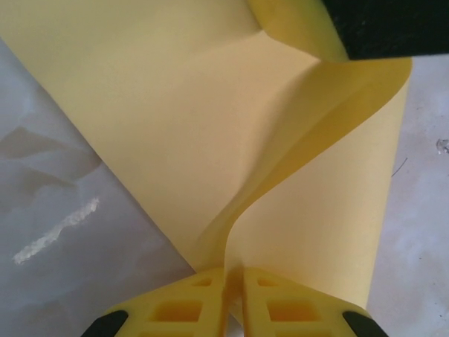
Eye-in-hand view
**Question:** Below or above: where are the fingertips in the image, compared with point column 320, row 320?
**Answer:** above

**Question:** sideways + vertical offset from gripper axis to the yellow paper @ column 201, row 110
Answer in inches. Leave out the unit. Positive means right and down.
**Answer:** [-0.4, -2.0]

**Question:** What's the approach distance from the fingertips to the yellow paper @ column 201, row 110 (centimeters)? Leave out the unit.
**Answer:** 1.6

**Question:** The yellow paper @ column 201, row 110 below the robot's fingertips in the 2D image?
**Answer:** no

